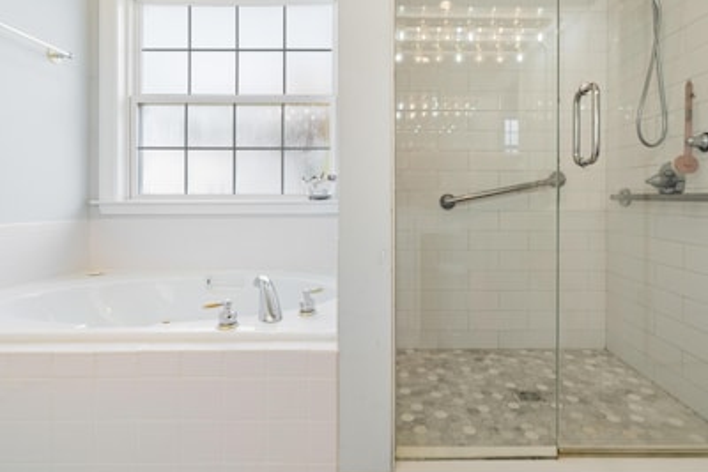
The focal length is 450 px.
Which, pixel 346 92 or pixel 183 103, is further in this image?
pixel 183 103

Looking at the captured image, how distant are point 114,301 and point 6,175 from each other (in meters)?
0.65

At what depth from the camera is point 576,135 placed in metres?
1.81

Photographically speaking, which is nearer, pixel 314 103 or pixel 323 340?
pixel 323 340

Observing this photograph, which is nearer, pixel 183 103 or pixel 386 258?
pixel 386 258

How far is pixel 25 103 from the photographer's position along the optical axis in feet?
6.50

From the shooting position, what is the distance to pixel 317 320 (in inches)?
52.1

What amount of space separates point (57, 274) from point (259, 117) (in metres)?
1.18

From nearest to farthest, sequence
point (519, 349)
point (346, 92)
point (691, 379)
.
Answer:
1. point (346, 92)
2. point (691, 379)
3. point (519, 349)

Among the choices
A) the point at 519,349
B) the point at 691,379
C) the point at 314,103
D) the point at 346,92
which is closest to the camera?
the point at 346,92

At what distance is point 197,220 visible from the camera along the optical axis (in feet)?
7.61

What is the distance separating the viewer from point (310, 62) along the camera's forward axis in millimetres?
2361

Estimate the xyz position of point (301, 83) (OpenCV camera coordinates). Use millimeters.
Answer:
(-268, -824, 2377)

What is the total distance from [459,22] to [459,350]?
1.45 meters

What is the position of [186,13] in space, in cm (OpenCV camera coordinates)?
(-88, -120, 240)

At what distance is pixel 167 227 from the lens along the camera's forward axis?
2.34 metres

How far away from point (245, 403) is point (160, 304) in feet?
3.61

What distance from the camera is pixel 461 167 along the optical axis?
195 centimetres

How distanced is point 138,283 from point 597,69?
2.25m

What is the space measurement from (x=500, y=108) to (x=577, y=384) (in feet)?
3.85

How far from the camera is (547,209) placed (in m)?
1.77

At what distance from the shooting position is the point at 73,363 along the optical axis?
1234 millimetres

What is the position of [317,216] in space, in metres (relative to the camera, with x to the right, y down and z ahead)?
(-0.17, -0.11, 2.28)
